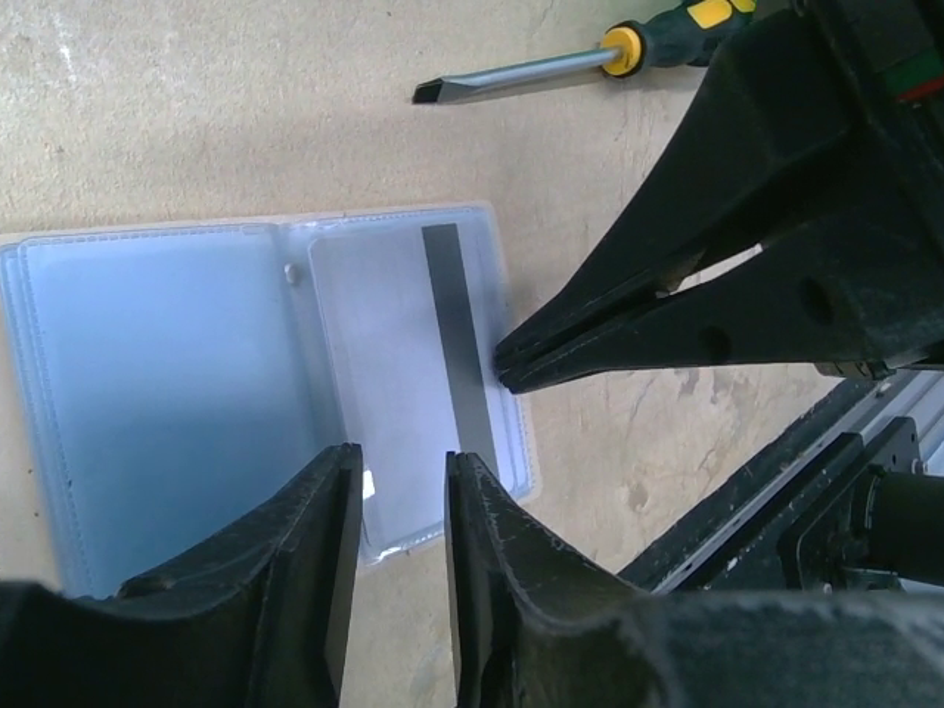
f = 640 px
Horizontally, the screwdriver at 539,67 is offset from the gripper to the right.
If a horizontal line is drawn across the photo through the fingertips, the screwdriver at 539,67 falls above it.
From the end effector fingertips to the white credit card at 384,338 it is 4 cm.
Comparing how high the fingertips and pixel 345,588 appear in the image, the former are higher.
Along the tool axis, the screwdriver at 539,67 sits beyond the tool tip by 14 cm.
